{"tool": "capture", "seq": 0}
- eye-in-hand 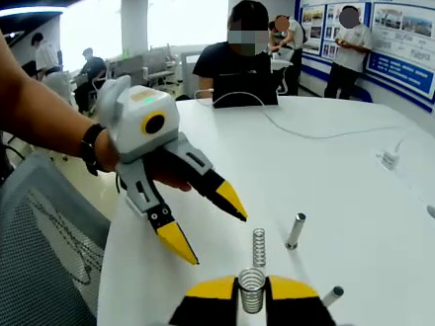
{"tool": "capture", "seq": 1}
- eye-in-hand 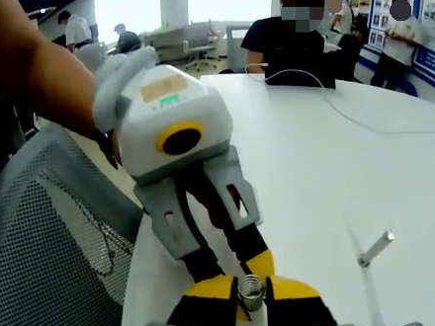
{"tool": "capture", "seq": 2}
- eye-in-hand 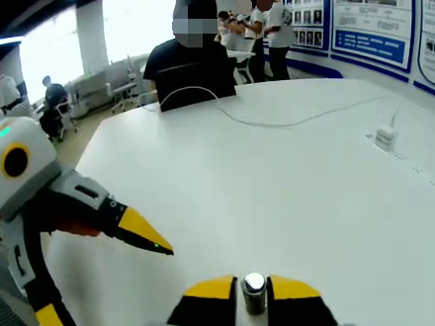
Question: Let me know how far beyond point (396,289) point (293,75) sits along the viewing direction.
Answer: 318.3cm

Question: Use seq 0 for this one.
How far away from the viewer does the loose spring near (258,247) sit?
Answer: 24.2cm

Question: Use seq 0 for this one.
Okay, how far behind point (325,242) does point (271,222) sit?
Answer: 4.0cm

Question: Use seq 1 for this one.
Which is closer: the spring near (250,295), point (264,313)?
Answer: the spring near (250,295)

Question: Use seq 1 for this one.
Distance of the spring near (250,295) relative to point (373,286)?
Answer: 15.2cm

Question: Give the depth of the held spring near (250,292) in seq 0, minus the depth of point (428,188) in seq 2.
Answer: -9.1cm

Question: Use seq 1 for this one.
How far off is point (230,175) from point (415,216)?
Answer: 28.4cm

